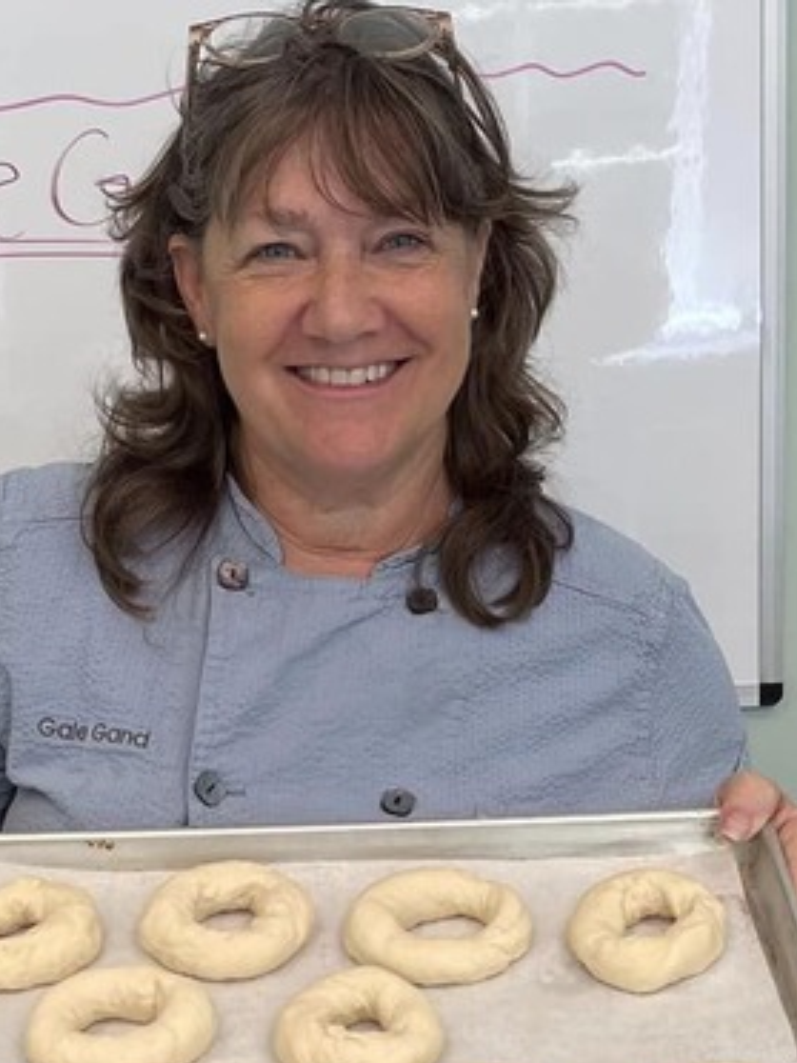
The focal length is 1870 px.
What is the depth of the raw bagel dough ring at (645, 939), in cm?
135.3
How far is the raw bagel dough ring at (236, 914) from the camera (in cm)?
139.5
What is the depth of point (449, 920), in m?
1.38
